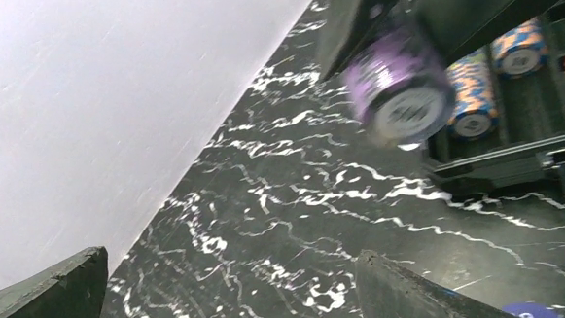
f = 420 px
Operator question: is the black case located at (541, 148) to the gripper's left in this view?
No.
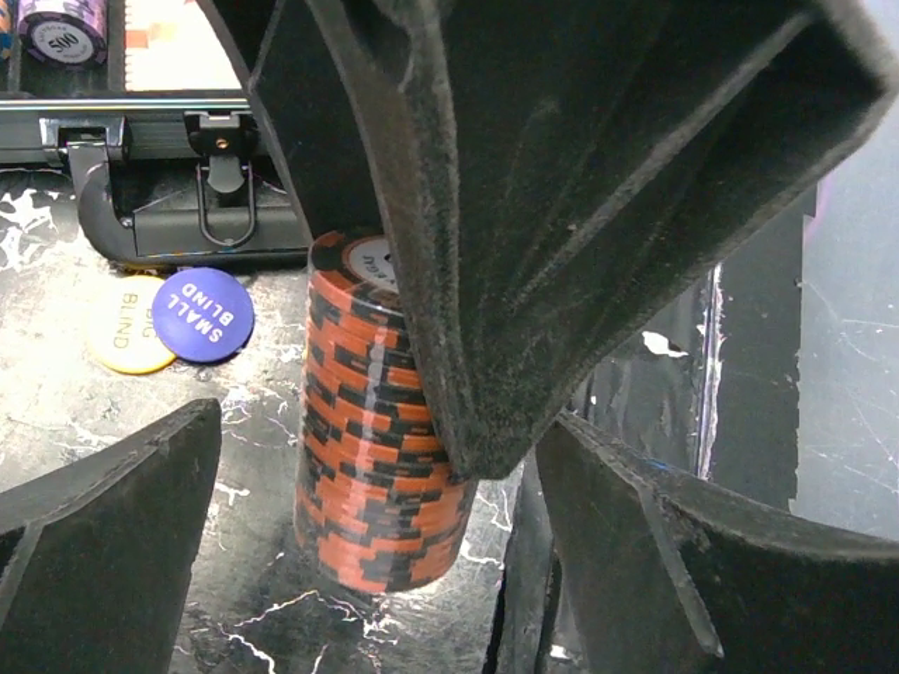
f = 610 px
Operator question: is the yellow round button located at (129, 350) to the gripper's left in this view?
Yes.
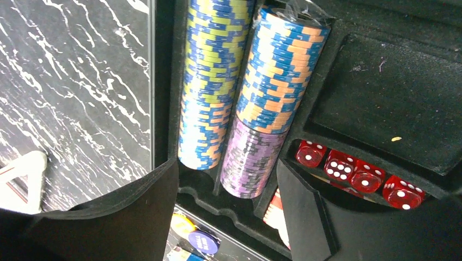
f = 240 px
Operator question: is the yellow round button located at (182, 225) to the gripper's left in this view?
Yes.
